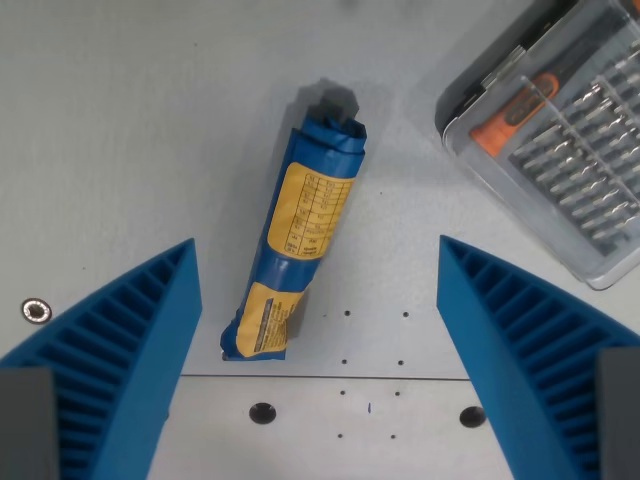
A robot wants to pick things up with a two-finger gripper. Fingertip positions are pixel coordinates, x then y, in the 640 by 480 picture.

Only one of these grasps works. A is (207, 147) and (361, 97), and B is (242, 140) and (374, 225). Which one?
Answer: B

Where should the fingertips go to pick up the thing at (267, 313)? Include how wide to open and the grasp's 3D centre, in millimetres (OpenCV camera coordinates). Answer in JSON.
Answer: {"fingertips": [[242, 225], [339, 253]], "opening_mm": 57, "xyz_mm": [-18, -4, 340]}

